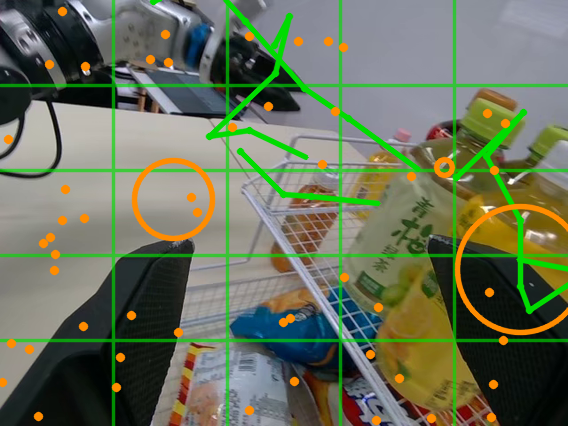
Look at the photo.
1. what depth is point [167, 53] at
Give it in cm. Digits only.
36
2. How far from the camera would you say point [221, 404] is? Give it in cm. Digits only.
26
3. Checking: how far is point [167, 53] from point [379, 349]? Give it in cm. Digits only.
34
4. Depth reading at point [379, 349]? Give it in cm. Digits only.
22
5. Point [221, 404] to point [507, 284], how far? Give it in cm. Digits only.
25
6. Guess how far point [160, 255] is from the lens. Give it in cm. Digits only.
8
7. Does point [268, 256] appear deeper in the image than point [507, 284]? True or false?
true
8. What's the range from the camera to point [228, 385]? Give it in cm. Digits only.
28
